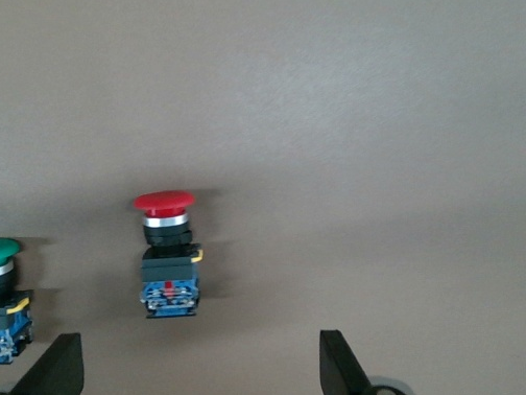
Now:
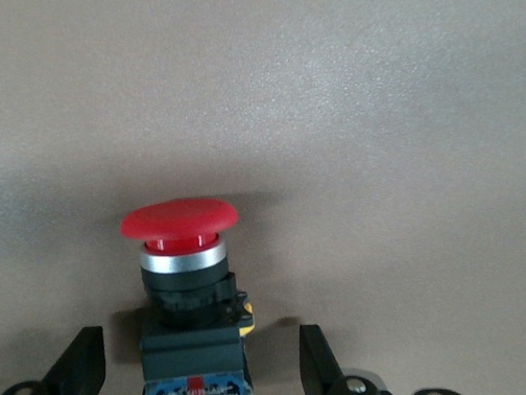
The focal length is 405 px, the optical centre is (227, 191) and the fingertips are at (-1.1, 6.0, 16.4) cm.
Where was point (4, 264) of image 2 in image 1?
[67, 224]
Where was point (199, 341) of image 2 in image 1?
[171, 263]
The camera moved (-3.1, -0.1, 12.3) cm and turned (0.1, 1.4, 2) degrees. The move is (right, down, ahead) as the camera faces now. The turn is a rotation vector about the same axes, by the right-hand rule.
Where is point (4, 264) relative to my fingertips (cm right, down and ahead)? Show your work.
In image 1: (67, 224)
Lens distortion: small
Without the rotation = (67, 224) rotated by (-0.1, -1.4, -2) degrees = (57, 231)
Disparity in x = 57 - 4 = 53 px
Pixels from centre = 57 - 227 = -170 px
Depth = (focal length * move right - pixels from centre * move ahead) / disparity = (405 * (-3.1) - (-170) * 12.3) / 53 = (-1255.5 - (-2091)) / 53 = 835.5 / 53 = 15.8 cm
Right of the camera = (x - centre x) * depth / focal length = (4 - 227) * 15.8 / 405 = -8.7 cm
Down from the camera = (y - centre y) * depth / focal length = (264 - 191) * 15.8 / 405 = 2.8 cm
Offset = (right, down, depth) - fingertips = (-8.7, 2.8, 15.8) - (-1.1, 6.0, 16.4) = (-7.6, -3.2, -0.6) cm
Between the fingers? no
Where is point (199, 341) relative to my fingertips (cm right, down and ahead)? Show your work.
In image 1: (171, 263)
Lens distortion: small
Without the rotation = (171, 263) rotated by (-0.1, -1.4, -2) degrees = (163, 266)
Disparity in y = 266 - 341 = -75 px
Pixels from centre = 266 - 191 = 75 px
Depth = (focal length * move down - pixels from centre * move ahead) / disparity = (405 * (-0.1) - 75 * 12.3) / (-75) = (-40.5 - 922.5) / (-75) = -963 / (-75) = 12.8 cm
Right of the camera = (x - centre x) * depth / focal length = (199 - 227) * 12.8 / 405 = -0.9 cm
Down from the camera = (y - centre y) * depth / focal length = (341 - 191) * 12.8 / 405 = 4.7 cm
Offset = (right, down, depth) - fingertips = (-0.9, 4.7, 12.8) - (-1.1, 6.0, 16.4) = (0.2, -1.3, -3.6) cm
Between the fingers? maybe
